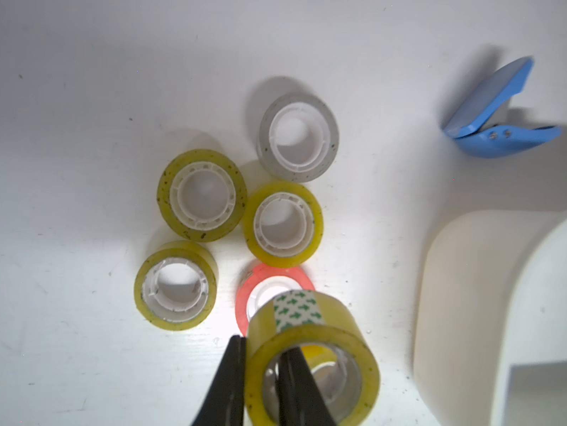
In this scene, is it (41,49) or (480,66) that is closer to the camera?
(41,49)

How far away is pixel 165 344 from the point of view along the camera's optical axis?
0.149 meters

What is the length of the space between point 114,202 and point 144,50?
0.084 meters

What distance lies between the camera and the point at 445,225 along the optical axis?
0.581 ft

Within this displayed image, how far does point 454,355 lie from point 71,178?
0.242m

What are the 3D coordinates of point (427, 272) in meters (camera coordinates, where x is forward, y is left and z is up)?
(0.179, -0.101, -0.039)

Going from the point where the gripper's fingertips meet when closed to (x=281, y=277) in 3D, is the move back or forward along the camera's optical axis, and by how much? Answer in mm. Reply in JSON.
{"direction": "forward", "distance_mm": 57}

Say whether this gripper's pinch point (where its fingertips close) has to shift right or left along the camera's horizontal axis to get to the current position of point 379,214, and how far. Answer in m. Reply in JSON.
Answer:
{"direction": "right", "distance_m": 0.073}

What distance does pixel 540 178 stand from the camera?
194mm

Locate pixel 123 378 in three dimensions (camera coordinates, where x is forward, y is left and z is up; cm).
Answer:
(14.5, 10.3, -9.8)

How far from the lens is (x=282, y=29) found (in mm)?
143

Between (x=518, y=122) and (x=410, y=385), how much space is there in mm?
197

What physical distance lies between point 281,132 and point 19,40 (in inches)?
5.88

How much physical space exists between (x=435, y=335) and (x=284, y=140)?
0.503ft

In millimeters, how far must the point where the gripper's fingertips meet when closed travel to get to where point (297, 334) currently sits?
25

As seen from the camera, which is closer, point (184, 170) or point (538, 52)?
point (184, 170)

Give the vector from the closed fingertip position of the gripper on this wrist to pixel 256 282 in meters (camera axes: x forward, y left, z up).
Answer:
(0.054, 0.010, 0.009)

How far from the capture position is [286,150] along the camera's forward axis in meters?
0.151

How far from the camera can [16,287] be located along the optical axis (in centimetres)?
12.6

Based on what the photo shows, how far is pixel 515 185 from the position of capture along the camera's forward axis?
0.190m

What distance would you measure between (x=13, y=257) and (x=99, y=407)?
10.1 cm

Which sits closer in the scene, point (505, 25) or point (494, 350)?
point (494, 350)

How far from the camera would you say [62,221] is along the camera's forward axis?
12.8 cm

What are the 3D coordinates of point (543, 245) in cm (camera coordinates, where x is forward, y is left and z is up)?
(11.6, -11.4, -1.3)

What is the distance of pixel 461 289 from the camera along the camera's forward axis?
0.147 meters
